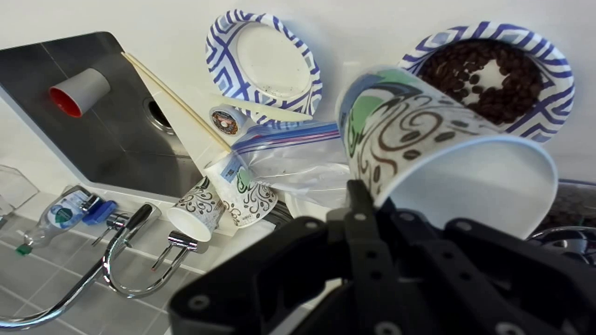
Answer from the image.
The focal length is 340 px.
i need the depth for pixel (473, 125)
about 13.8 centimeters

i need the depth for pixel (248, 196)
about 55.2 centimeters

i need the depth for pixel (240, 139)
about 50.4 centimeters

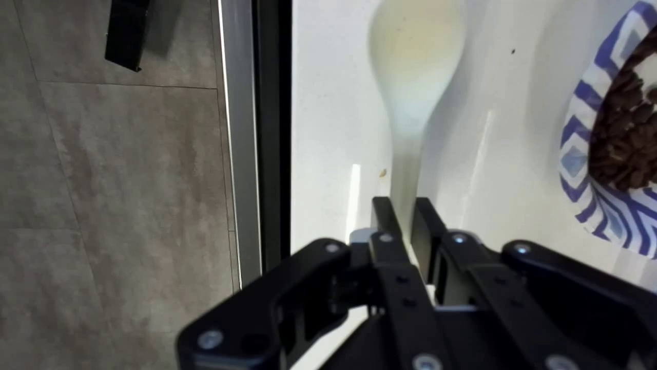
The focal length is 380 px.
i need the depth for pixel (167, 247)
about 124.7 centimeters

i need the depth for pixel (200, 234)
about 122.7 centimeters

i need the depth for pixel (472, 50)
about 17.9 centimeters

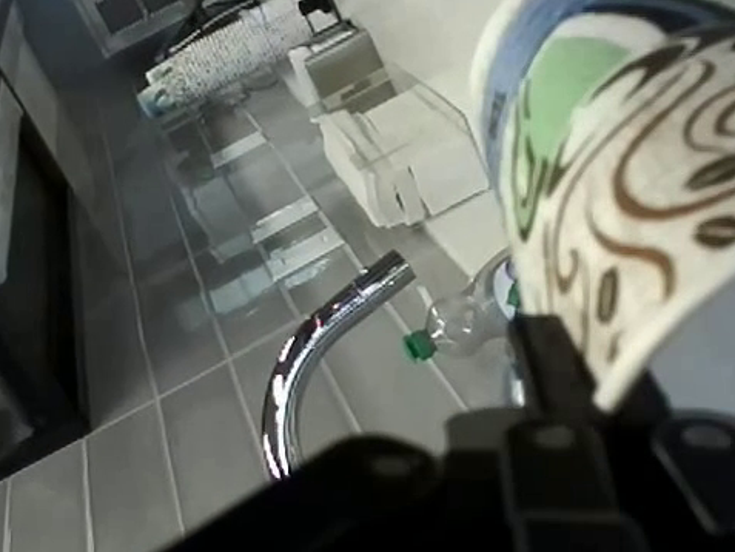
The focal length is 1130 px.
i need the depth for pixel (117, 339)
about 167.2 centimeters

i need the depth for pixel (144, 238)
about 204.5 centimeters

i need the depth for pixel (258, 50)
about 237.9 centimeters

